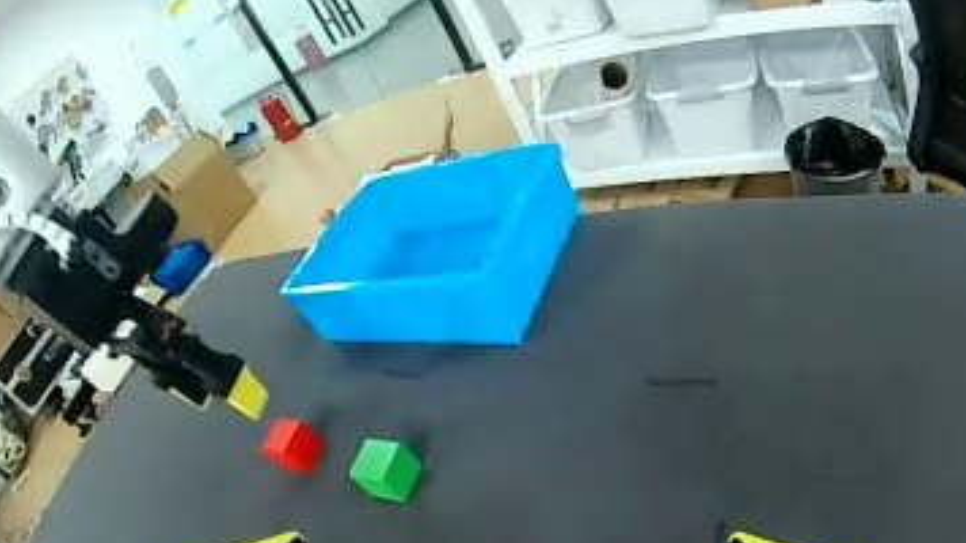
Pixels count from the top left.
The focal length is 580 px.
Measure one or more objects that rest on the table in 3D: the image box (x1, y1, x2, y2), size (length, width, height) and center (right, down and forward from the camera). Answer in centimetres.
green cube: [350, 440, 423, 505], [4.0, 2.9, 2.7], [-6.2, 13.1, 35.3] cm

